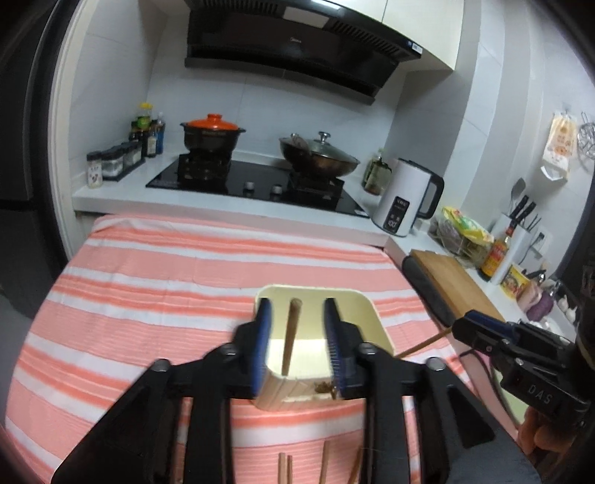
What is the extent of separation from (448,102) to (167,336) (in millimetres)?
1159

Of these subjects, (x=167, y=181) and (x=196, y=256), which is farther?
(x=167, y=181)

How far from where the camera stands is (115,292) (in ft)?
1.06

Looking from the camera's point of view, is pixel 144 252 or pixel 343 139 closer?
pixel 144 252

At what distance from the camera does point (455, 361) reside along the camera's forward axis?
14.43 inches

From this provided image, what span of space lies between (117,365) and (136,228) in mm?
365

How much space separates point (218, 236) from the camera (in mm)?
542

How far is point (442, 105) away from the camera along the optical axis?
0.69 m

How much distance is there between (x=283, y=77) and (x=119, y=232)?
0.91m

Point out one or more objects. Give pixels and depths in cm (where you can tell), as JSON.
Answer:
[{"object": "white kettle", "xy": [405, 205], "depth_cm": 66.0}, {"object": "cream square utensil holder", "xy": [322, 298]}, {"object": "knife block", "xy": [519, 231]}, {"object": "wok", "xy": [320, 155], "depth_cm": 70.3}, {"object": "wooden chopstick", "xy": [290, 335]}, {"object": "orange-lidded pot", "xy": [212, 136], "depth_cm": 67.5}]

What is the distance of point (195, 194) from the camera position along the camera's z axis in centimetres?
60.8

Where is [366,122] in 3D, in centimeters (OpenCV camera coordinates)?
(36.9, -64.1, 103.2)

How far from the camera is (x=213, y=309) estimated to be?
14.70 inches

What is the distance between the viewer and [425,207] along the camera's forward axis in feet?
2.25

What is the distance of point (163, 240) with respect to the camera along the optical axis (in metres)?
0.48

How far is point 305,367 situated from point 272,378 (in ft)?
0.49

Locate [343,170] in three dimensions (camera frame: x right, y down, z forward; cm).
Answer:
(17.4, -27.4, 79.2)

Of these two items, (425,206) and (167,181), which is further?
(425,206)
